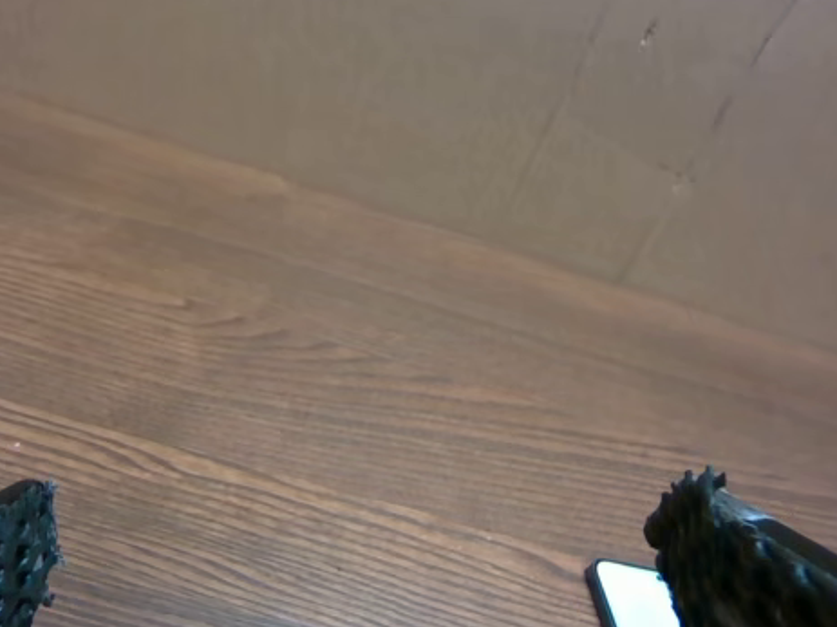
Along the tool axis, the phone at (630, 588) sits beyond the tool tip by 128 mm.
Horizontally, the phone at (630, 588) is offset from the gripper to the right.
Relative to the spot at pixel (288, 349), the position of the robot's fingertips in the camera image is lower.
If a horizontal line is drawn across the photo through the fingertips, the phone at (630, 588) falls below it.
